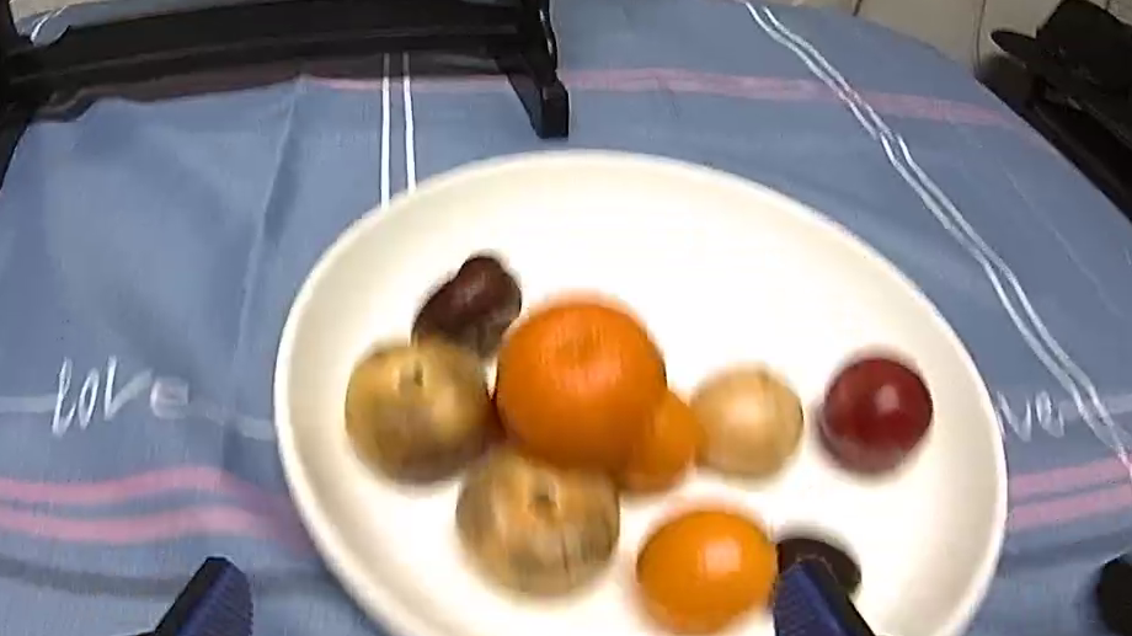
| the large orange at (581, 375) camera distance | 19 cm |
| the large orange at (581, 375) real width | 4 cm |
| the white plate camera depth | 32 cm |
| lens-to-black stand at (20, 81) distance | 38 cm |
